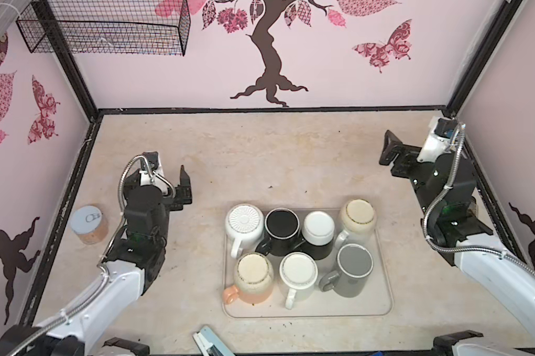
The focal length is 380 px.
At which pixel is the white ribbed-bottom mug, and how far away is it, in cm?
(244, 223), 88.0 cm
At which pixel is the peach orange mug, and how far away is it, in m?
(254, 271), 0.801 m
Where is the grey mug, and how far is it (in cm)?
(355, 263), 79.2 cm
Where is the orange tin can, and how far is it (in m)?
(88, 222), 0.919 m
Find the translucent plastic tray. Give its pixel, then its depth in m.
(375, 299), 0.855 m
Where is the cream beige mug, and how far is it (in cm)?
(357, 216), 88.9 cm
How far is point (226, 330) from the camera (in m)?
0.815
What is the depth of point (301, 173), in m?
1.084
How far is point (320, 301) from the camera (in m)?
0.838
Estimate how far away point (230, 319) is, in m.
0.827
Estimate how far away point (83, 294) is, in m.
0.514
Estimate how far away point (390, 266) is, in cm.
90.8
